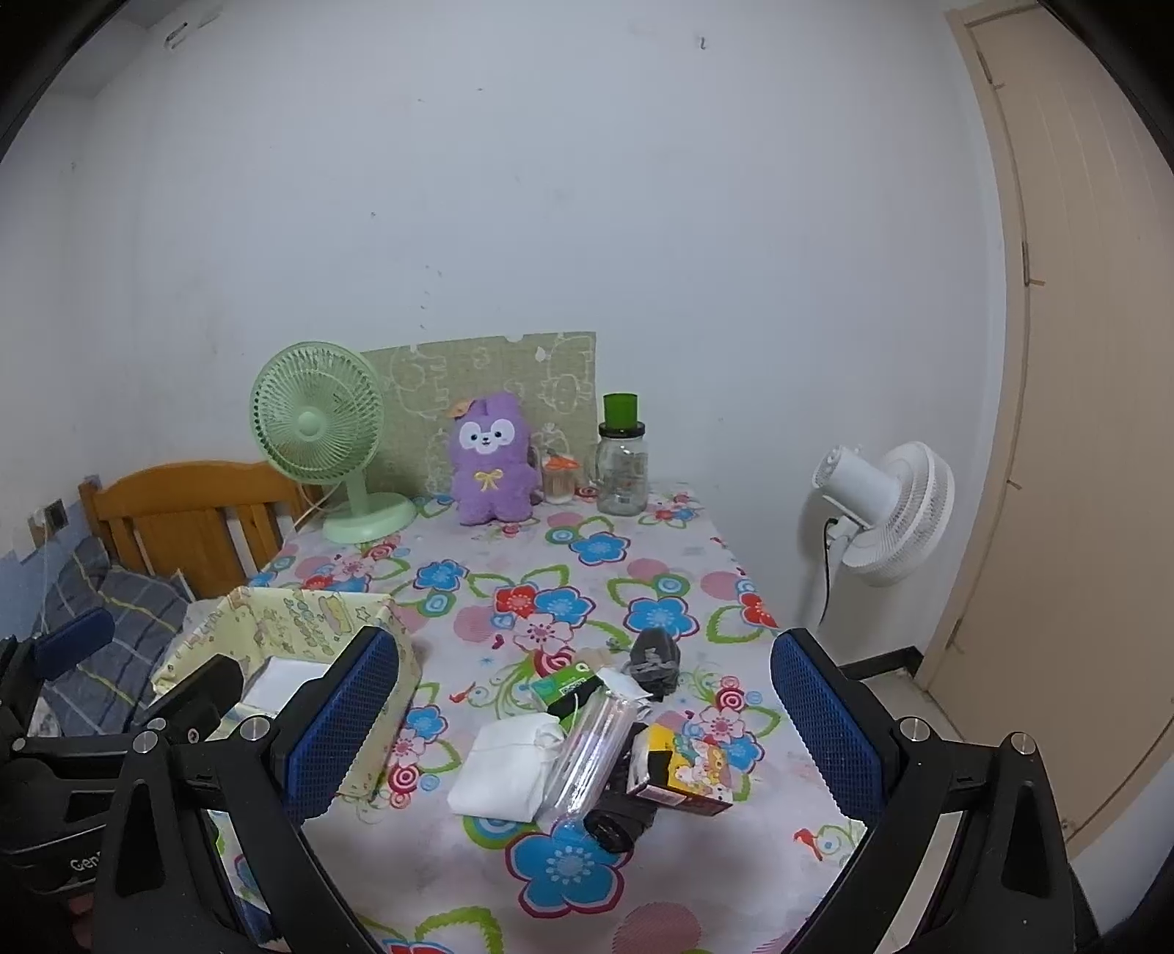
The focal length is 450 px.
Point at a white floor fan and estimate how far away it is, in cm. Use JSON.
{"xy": [894, 505], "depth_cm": 67.7}
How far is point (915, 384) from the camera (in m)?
0.800
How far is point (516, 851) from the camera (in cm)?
23.9
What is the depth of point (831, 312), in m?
0.739
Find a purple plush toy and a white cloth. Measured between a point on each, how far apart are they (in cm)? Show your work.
Purple plush toy: at (495, 478), depth ≈ 69.8 cm
White cloth: at (503, 776), depth ≈ 26.9 cm
Gap across the image ≈ 24.1 cm
Depth gap = 69.8 - 26.9 = 42.9 cm
Straight-line distance = √(gap across the image² + depth gap²) = √(24.1² + 42.9²) = 49.2 cm
